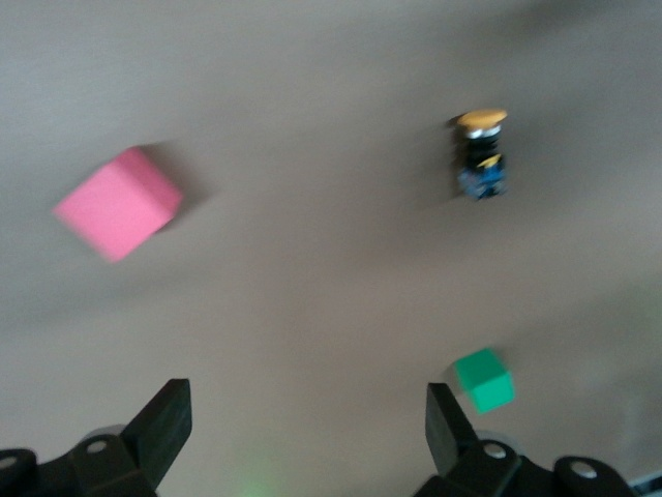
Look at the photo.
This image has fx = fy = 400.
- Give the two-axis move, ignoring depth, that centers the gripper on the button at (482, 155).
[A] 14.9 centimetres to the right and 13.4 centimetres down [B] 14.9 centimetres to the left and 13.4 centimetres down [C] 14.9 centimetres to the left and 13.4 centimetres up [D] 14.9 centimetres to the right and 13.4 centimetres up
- D
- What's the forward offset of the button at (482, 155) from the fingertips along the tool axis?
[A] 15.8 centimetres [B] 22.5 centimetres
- B
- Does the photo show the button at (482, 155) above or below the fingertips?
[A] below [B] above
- B
